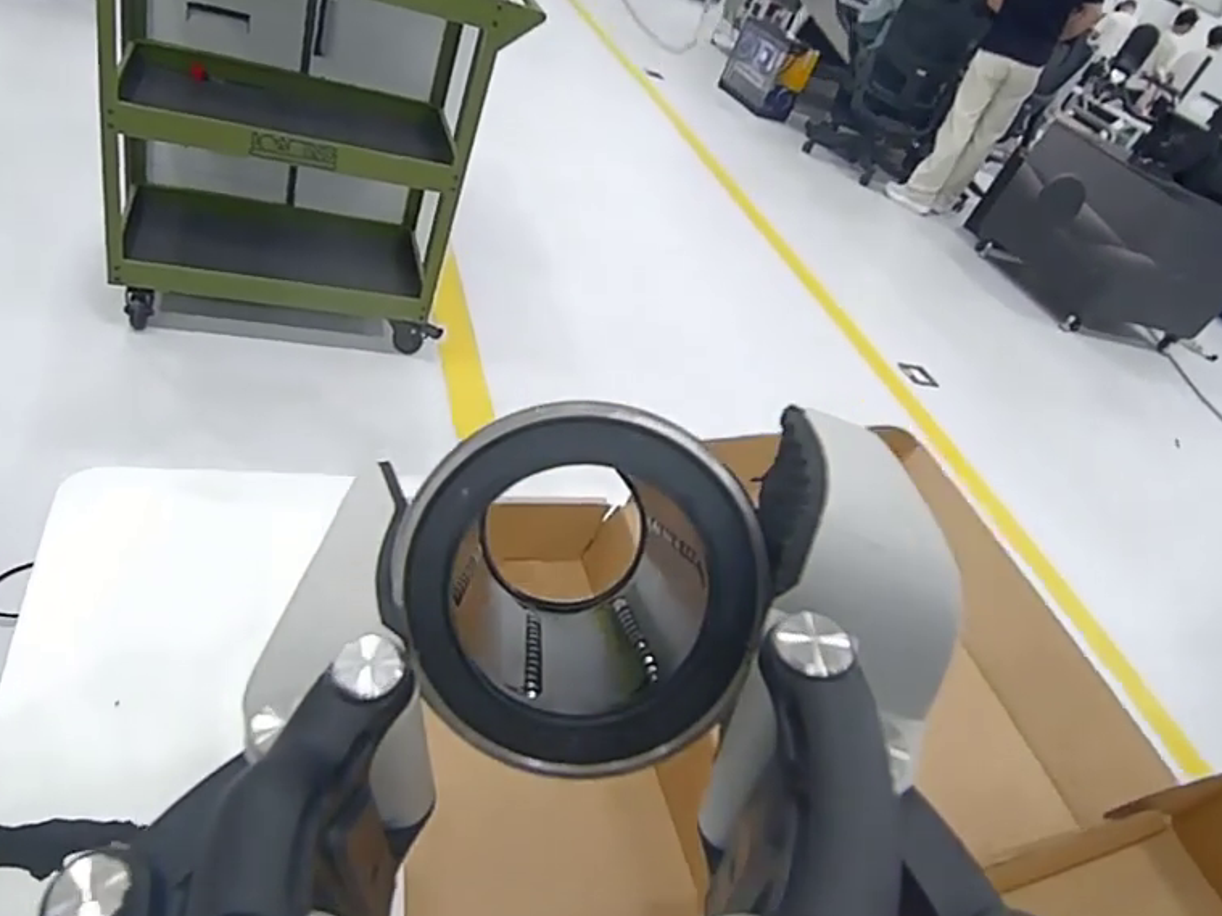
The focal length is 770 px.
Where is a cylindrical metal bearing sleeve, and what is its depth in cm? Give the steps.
Location: (599, 712)
Edge pixels: (536, 409), (630, 768)
Size in the image = √((630 − 536)² + (768 − 409)²) = 371 px
True size ≈ 5.2 cm
Depth = focal length × true size / size in the image = 770 × 5.2 / 371 = 10.8 cm
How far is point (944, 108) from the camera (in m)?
3.52
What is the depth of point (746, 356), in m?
2.22
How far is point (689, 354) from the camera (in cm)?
212.5
